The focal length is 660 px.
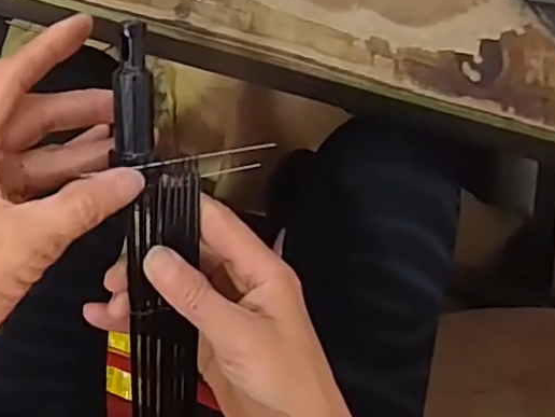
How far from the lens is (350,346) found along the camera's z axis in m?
0.464

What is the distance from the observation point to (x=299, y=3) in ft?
1.344

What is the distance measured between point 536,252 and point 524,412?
0.415m

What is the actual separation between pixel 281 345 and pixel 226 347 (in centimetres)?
2.5

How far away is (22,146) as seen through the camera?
0.279 metres

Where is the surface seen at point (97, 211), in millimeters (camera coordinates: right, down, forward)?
(-76, 1, 268)

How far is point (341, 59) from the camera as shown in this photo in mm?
412

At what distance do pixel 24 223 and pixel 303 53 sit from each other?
22.1 centimetres

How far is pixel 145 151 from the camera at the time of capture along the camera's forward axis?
0.966 feet

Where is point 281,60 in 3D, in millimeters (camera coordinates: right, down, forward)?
(0, -91, 410)

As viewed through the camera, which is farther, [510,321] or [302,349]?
[510,321]

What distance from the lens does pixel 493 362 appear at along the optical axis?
0.759 meters

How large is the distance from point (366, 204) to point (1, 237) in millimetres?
280

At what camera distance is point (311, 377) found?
1.013ft

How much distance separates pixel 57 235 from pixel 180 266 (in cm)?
7.3

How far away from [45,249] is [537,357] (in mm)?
613

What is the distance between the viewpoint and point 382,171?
0.469 metres

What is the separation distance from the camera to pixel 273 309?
319mm

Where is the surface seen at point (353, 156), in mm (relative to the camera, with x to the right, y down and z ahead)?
(51, -38, 491)
